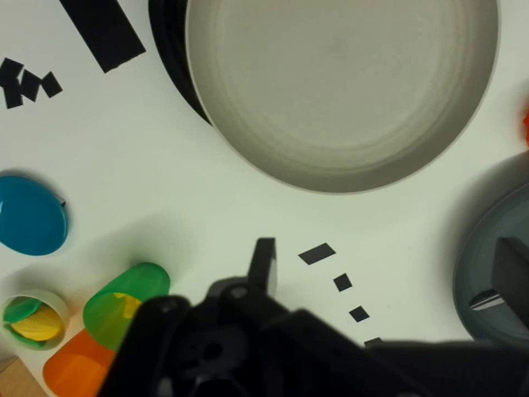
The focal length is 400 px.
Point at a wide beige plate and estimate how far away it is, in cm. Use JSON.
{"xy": [335, 171], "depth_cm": 38.0}
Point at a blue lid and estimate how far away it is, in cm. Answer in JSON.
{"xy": [25, 214], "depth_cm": 45.2}
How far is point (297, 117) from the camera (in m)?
0.380
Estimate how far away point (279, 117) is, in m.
0.380
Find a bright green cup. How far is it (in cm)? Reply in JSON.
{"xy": [144, 280], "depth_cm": 44.1}
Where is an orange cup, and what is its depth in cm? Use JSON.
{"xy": [76, 366], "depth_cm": 45.8}
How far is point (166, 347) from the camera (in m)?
0.092
